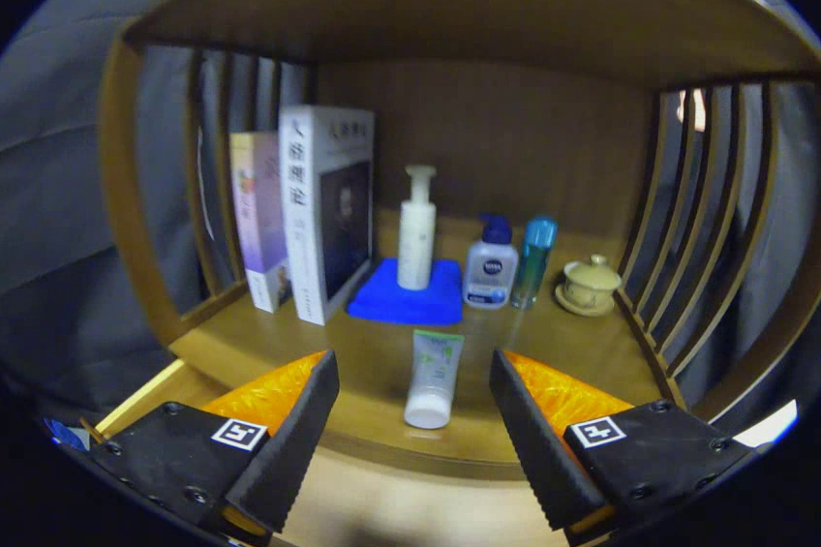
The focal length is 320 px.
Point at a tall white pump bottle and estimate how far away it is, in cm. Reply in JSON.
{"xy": [417, 229], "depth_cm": 38.2}
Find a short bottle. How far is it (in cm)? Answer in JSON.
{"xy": [492, 261], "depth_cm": 35.7}
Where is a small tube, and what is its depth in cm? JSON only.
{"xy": [433, 379], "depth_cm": 21.9}
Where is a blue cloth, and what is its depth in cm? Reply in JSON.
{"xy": [406, 304], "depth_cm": 36.0}
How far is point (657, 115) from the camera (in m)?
0.322
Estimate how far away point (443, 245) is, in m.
0.492
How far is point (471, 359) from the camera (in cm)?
30.2
